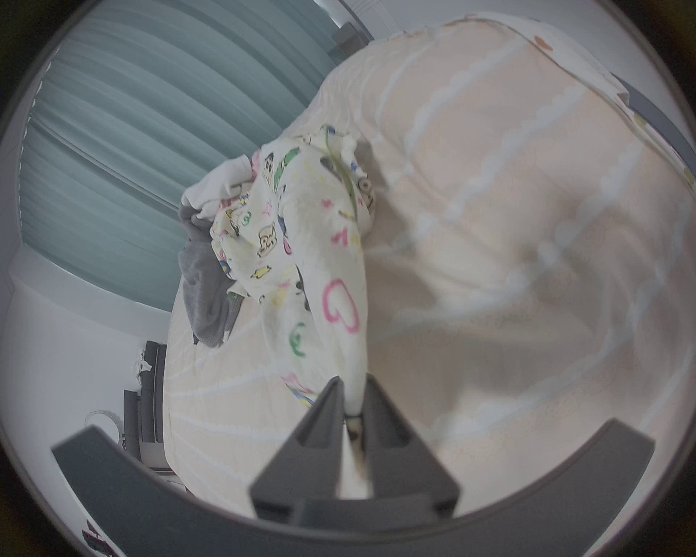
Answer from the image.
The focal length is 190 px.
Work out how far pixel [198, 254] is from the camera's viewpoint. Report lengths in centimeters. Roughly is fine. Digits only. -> 30
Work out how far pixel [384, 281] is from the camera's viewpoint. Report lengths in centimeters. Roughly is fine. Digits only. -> 16
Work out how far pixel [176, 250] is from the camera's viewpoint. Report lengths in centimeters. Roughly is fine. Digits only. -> 138
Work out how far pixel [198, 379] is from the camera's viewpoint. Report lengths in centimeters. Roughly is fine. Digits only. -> 36
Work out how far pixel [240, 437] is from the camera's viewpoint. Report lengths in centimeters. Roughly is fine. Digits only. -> 20
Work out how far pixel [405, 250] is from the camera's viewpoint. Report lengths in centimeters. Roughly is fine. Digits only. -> 15
